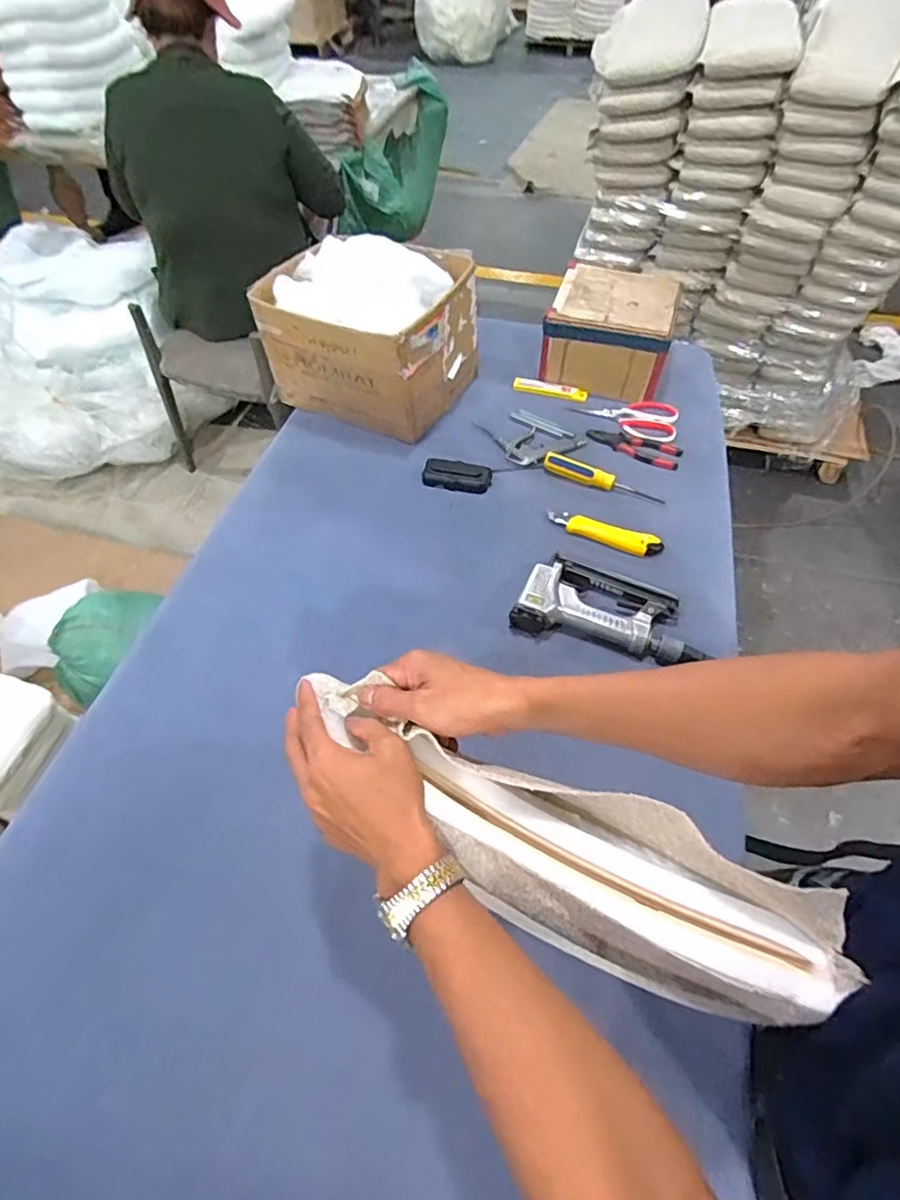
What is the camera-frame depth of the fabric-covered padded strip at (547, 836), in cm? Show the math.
Opposite edges: (320, 710), (866, 983)
Actual span across the view: about 42.7 cm
Span in pixels = sqrt((866 - 320)^2 + (983 - 710)^2) = 610 px
Focal length: about 570 px
Distance from the camera = focal length * actual span / span in pixels = 570 * 42.7 / 610 = 39.9 cm
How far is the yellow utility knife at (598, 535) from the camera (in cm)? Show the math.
Opposite edges: (548, 518), (663, 549)
Actual span across the view: about 17.8 cm
Span in pixels = sqrt((663 - 548)^2 + (549 - 518)^2) = 119 px
Distance from the camera = focal length * actual span / span in pixels = 570 * 17.8 / 119 = 85.3 cm
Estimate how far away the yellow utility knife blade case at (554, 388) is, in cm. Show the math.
Opposite edges: (512, 383), (588, 397)
Actual span across the view: about 14.2 cm
Span in pixels = sqrt((588 - 512)^2 + (397 - 383)^2) = 77 px
Distance from the camera = focal length * actual span / span in pixels = 570 * 14.2 / 77 = 105.1 cm
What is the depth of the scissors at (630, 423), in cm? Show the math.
Opposite edges: (577, 409), (677, 426)
Actual span across the view: about 17.9 cm
Span in pixels = sqrt((677 - 577)^2 + (426 - 409)^2) = 101 px
Distance from the camera = focal length * actual span / span in pixels = 570 * 17.9 / 101 = 101.0 cm
